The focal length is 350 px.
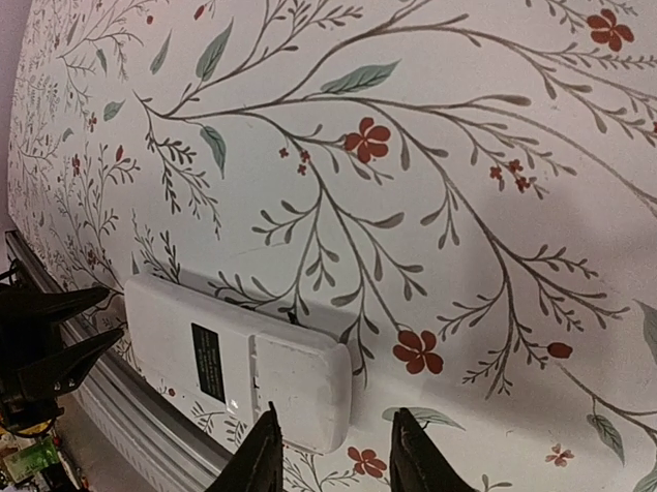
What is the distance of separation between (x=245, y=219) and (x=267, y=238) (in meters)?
0.013

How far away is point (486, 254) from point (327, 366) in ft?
0.206

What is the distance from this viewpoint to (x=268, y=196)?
136mm

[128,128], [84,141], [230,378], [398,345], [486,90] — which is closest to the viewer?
[486,90]

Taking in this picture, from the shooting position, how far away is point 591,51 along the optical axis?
7.2 centimetres

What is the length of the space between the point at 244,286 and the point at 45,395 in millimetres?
158

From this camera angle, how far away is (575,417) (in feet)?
0.294

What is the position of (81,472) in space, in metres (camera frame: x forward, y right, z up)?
(0.497, -0.508, -0.467)

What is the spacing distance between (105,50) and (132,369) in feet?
0.794

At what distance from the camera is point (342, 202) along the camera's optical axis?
0.120 meters

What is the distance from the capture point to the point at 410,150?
10.6 centimetres

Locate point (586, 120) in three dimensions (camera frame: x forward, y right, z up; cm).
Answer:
(7.8, 7.3, 3.6)

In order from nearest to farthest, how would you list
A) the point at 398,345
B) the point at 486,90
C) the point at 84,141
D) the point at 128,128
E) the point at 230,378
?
the point at 486,90, the point at 398,345, the point at 230,378, the point at 128,128, the point at 84,141

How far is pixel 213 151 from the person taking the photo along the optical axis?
147 mm

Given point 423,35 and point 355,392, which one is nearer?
point 423,35

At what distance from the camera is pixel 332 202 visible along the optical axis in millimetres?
122

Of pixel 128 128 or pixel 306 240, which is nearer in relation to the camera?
pixel 306 240

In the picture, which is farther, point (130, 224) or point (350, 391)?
point (130, 224)

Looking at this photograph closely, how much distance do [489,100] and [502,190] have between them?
0.089ft

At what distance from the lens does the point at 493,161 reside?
0.309ft

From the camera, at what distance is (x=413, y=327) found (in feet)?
0.378

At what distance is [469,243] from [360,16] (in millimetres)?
85

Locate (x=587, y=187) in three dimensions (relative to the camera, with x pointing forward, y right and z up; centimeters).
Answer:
(8.1, 7.4, 1.7)
